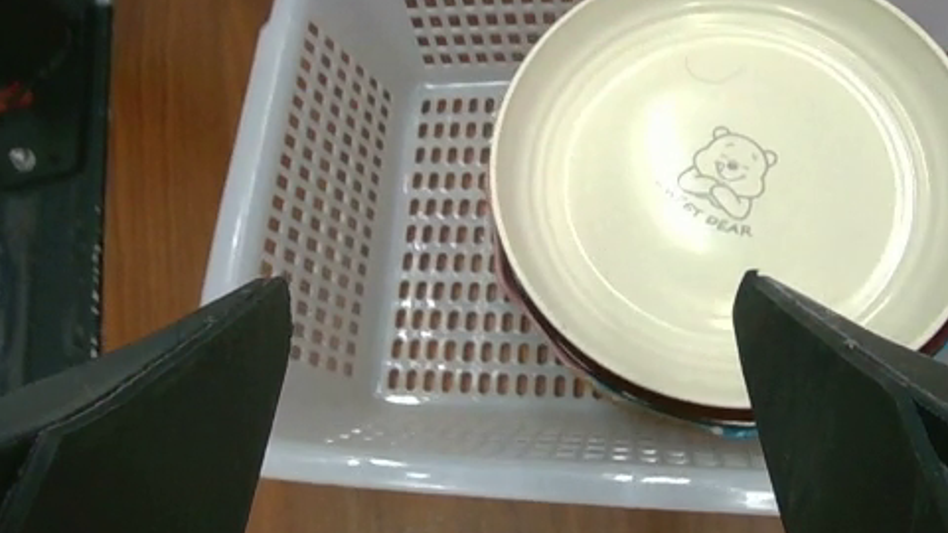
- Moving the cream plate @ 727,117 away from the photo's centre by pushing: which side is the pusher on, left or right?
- left
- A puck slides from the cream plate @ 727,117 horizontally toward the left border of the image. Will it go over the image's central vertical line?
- yes
